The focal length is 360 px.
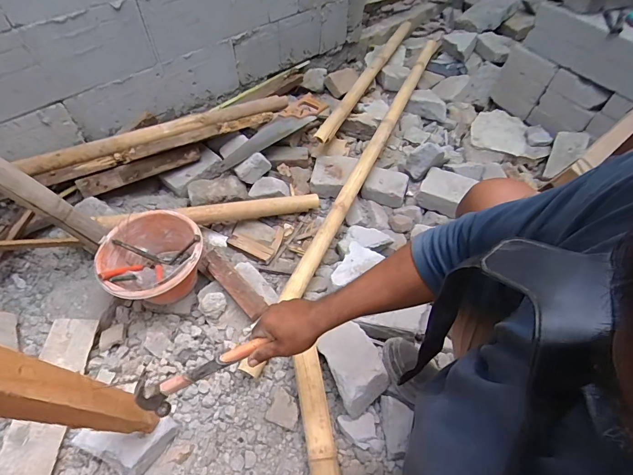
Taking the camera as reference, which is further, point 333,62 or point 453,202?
point 333,62

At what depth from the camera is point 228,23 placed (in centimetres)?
125.9

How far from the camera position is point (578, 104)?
1.335 meters

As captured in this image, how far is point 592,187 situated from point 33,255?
4.457ft

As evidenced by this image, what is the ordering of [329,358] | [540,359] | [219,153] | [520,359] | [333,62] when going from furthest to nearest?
[333,62] → [219,153] → [329,358] → [520,359] → [540,359]

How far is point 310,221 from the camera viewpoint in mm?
1223

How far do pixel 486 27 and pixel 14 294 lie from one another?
2288 millimetres

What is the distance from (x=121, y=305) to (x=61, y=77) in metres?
0.675

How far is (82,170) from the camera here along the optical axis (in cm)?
108.2

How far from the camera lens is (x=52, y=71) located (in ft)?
3.292

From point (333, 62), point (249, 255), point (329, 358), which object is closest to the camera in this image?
point (329, 358)

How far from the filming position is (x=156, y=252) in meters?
1.040

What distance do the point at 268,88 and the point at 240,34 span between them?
209 millimetres

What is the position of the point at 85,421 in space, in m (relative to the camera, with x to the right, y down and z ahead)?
(-0.338, 0.268, 0.525)

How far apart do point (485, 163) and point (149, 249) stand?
3.788ft

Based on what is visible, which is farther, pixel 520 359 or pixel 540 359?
pixel 520 359

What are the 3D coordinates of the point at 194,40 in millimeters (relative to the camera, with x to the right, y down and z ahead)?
(-412, -665, 1216)

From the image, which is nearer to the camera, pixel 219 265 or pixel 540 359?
pixel 540 359

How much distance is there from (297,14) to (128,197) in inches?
36.96

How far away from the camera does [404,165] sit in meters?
1.327

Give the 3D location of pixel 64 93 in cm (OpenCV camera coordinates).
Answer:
(-74.1, -42.1, 105.4)

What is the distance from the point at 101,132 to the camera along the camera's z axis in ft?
3.870

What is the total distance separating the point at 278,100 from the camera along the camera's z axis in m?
1.384
